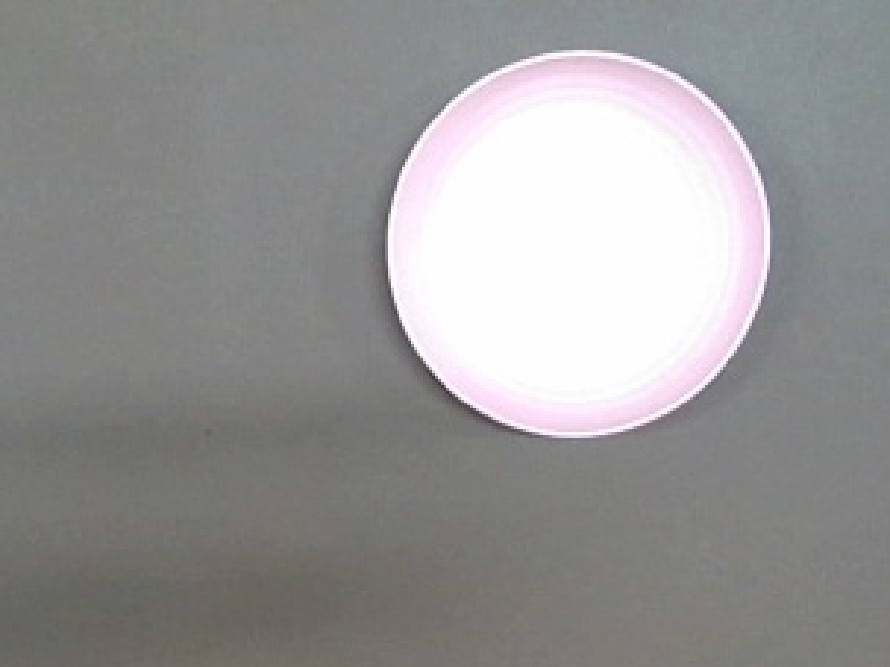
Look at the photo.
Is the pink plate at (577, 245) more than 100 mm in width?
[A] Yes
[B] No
A
